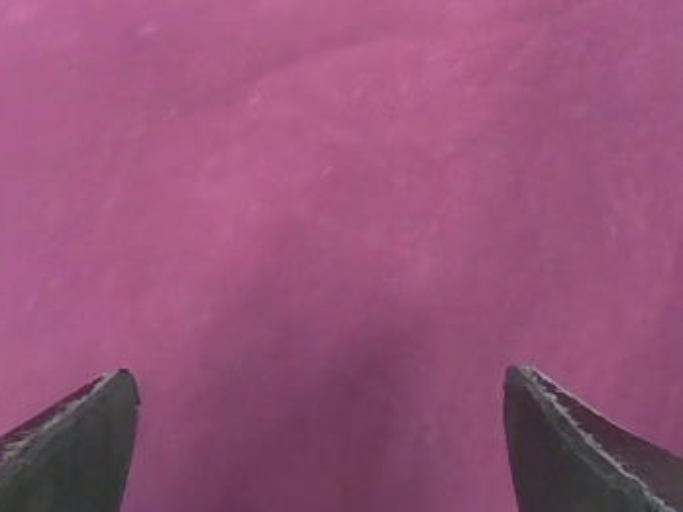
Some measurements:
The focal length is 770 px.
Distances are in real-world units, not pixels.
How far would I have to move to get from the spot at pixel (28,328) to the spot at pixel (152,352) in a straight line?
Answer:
Around 3.6 centimetres.
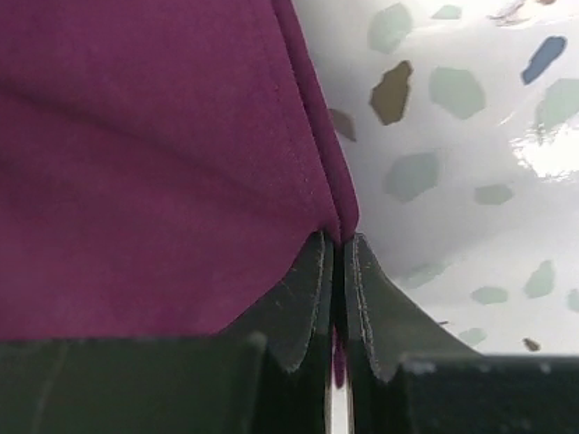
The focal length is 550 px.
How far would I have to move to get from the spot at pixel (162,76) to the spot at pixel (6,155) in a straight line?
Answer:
Around 5.5 centimetres.
